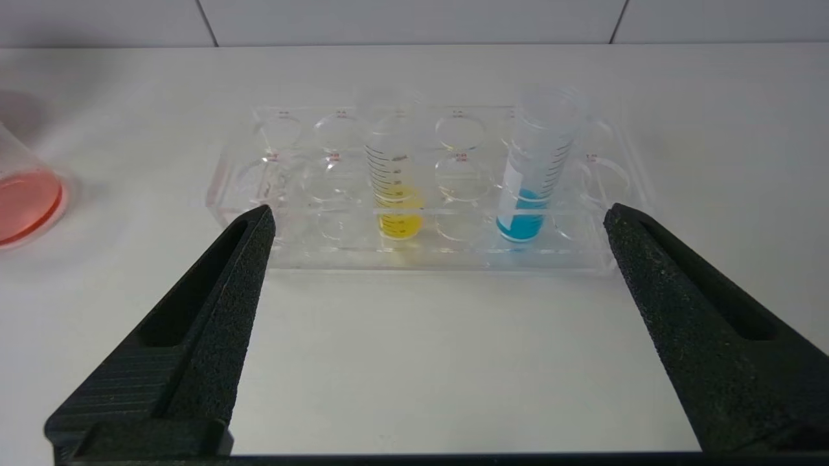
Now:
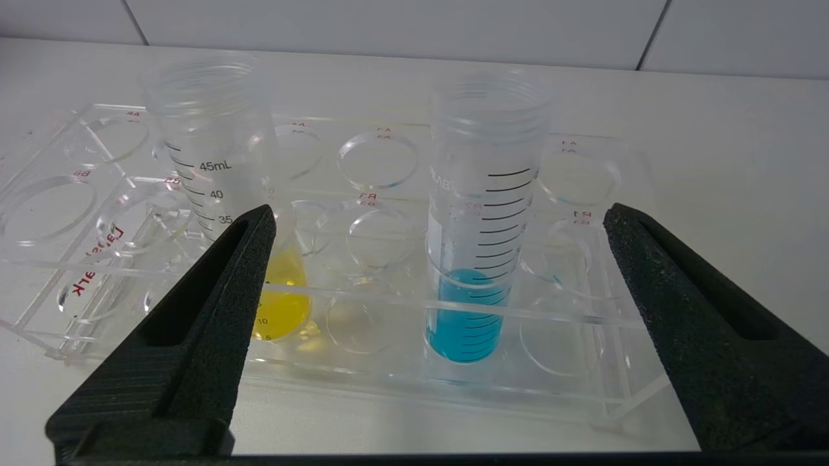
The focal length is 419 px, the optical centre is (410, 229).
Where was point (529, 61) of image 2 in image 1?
[524, 44]
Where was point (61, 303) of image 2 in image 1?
hidden
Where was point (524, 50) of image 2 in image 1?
[520, 36]
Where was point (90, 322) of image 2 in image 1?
hidden
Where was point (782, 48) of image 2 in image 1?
[710, 24]
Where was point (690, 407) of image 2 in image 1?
on the gripper
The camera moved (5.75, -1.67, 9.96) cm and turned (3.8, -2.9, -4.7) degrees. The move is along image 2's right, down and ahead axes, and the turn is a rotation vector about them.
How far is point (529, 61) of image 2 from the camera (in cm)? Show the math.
Match in image 1: (524, 44)
Lens distortion: small
Corrected for the turn = (524, 44) rotated by (-3.8, 2.9, 4.7) degrees = (557, 84)
Shift in x = 557 - 529 = 28 px
Pixels from centre = 557 - 410 = 147 px
Depth = (focal length * move right - pixels from centre * move ahead) / shift = (419 * 5.75 - 147 * 9.96) / 28 = (2409.25 - 1464.12) / 28 = 945.13 / 28 = 33.8 cm
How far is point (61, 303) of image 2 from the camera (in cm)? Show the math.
Match in image 1: hidden, so can't triangulate
Depth ~ 20.8 cm
